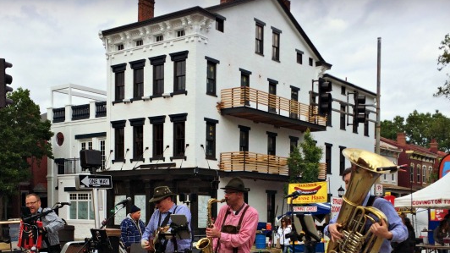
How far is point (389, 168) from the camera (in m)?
5.07
